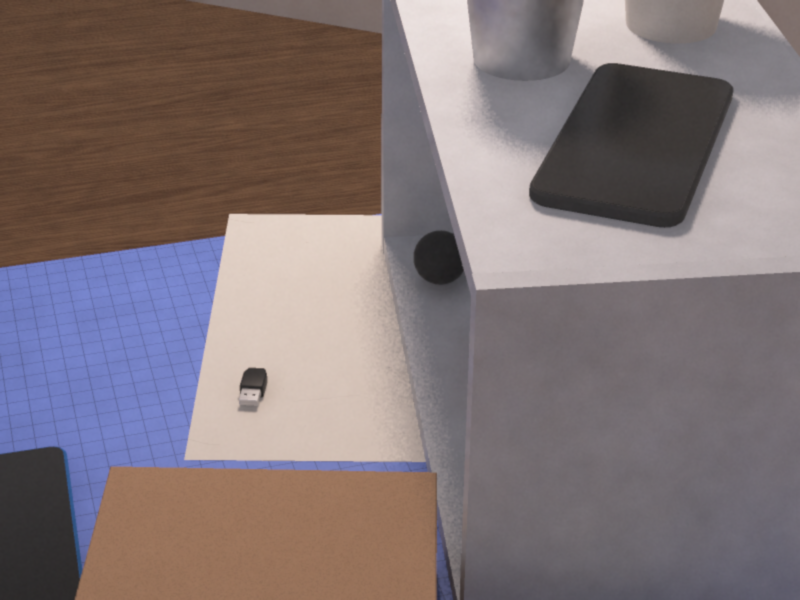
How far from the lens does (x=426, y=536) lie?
2.675ft

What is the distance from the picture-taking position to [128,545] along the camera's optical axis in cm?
80.8

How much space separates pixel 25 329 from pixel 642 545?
0.475 meters

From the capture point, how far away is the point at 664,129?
83.0 centimetres

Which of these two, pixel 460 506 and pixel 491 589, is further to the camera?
pixel 460 506

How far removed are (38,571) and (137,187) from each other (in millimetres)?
2161

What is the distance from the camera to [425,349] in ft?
3.421

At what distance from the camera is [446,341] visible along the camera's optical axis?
1.051m

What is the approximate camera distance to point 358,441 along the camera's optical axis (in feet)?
3.227

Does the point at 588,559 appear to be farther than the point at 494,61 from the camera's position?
No

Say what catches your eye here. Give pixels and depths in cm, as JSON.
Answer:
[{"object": "USB stick", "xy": [252, 386], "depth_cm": 101.5}]

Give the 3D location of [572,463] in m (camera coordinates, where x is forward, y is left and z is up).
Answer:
(0.778, -0.084, -0.080)

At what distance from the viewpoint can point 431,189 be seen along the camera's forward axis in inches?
44.98

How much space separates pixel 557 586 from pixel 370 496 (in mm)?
108

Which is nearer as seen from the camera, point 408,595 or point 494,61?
point 408,595

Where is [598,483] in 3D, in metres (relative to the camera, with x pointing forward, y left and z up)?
(0.787, -0.098, -0.090)

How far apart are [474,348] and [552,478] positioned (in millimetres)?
91

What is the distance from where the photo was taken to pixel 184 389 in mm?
1027
